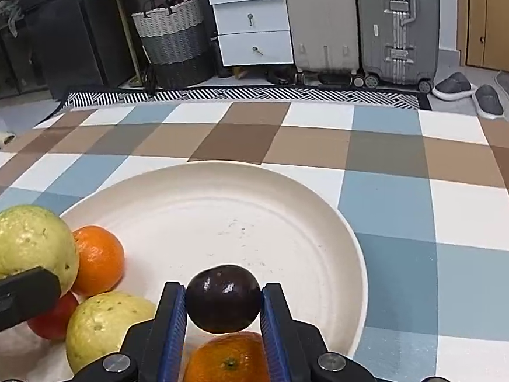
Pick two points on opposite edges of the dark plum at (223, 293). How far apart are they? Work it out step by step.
True size: about 2.4 cm
Endpoints: (223, 264), (223, 333)
Apparent size = 333 - 264 = 69 px
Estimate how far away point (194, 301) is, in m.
0.116
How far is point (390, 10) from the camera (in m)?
1.266
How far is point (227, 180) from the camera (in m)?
0.242
